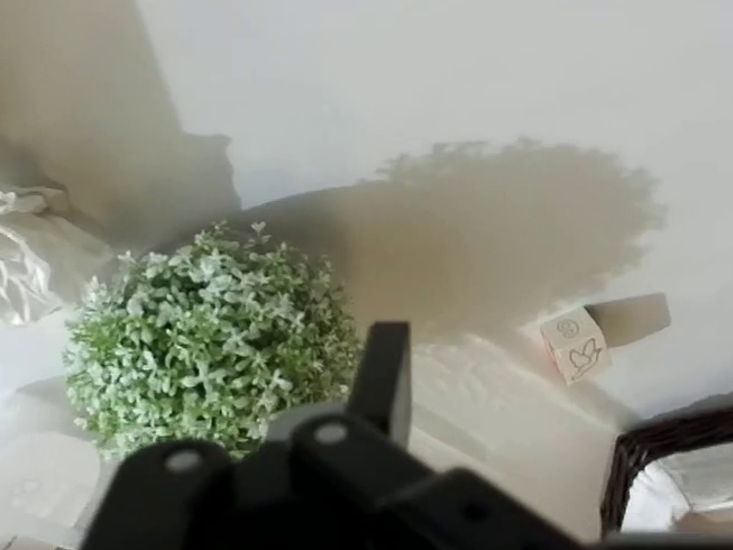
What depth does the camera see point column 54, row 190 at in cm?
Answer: around 40.0 cm
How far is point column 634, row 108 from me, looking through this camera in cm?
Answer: around 43.6 cm
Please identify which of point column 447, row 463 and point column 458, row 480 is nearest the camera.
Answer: point column 458, row 480
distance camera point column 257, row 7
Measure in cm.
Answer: around 38.3 cm
